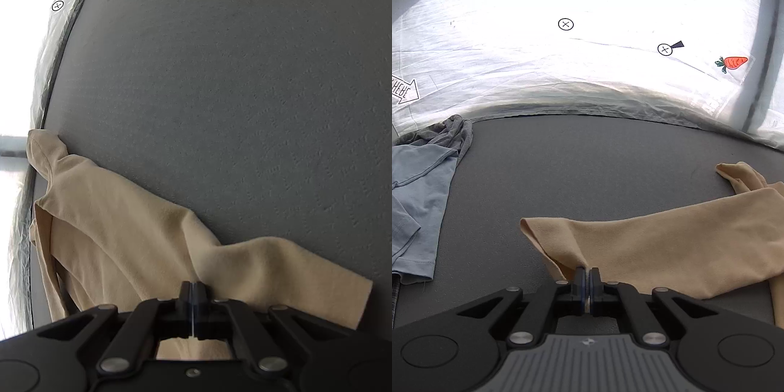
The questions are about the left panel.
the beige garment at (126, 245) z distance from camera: 209 millimeters
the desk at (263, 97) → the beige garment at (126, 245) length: 149 millimeters
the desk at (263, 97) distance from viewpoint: 149 millimeters
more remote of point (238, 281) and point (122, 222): Point (122, 222)
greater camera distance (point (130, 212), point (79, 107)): Point (79, 107)
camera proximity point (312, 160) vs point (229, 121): Point (312, 160)
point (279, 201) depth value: 138 millimeters
